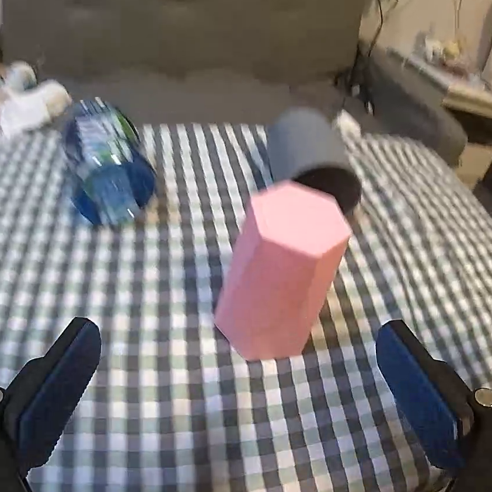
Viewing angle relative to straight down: 43 degrees
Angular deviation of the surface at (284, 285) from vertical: 6 degrees
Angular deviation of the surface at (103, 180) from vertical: 16 degrees
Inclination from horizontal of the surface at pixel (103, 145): 5 degrees
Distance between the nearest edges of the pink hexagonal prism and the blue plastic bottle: 10.9 cm
